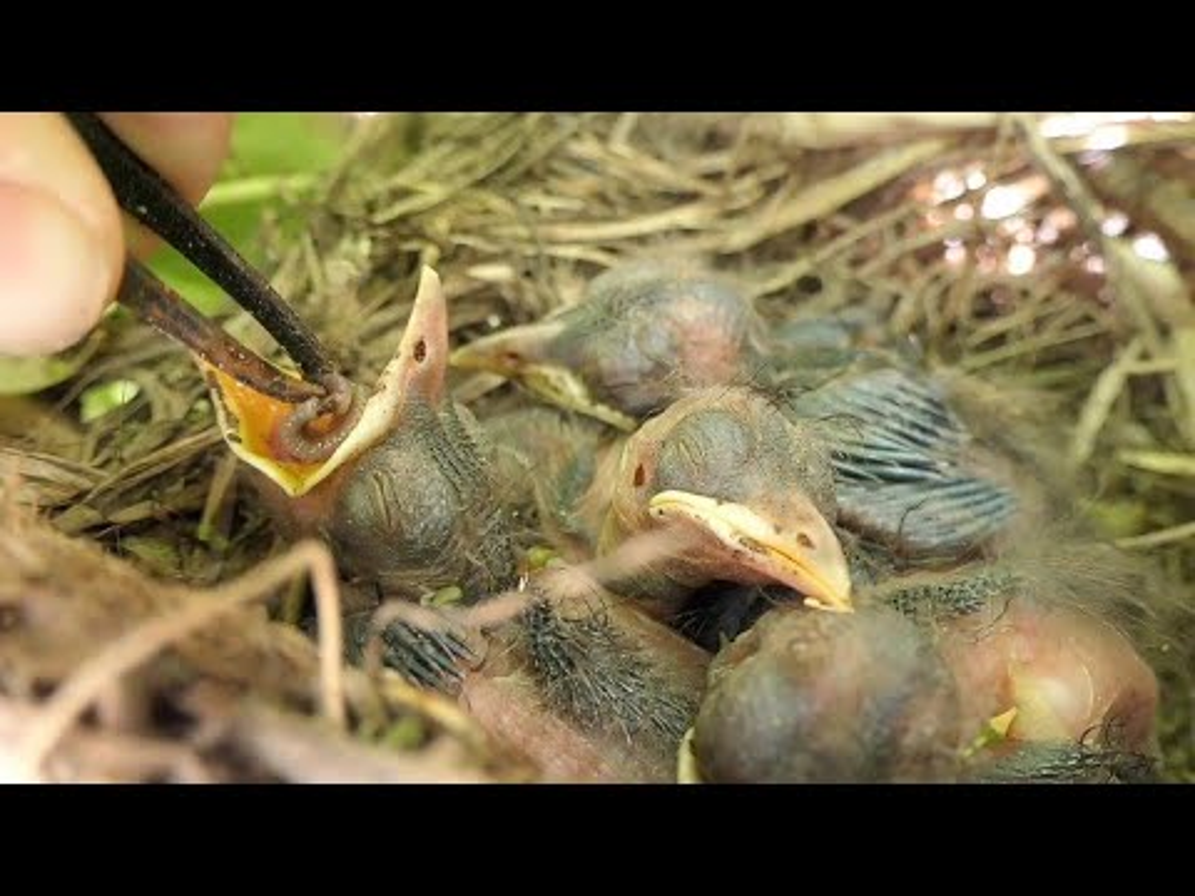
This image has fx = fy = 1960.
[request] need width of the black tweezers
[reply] 10mm
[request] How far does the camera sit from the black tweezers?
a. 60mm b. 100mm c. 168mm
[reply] c
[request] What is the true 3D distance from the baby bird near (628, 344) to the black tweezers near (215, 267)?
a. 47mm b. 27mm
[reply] a
